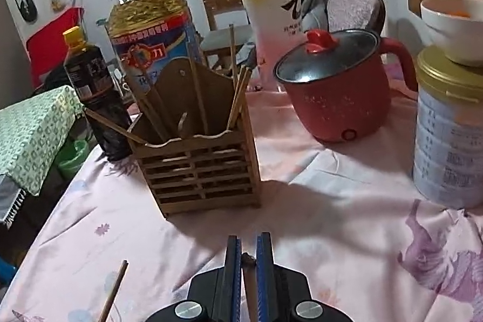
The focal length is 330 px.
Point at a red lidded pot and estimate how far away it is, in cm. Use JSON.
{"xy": [336, 91], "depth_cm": 42.8}
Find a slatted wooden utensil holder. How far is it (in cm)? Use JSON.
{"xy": [196, 166], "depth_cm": 41.1}
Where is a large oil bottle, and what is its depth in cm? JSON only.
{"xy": [152, 32], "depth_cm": 55.0}
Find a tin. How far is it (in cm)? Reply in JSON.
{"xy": [460, 139], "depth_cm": 30.8}
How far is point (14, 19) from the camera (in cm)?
239.3
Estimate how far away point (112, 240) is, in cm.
44.7
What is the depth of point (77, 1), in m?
2.415
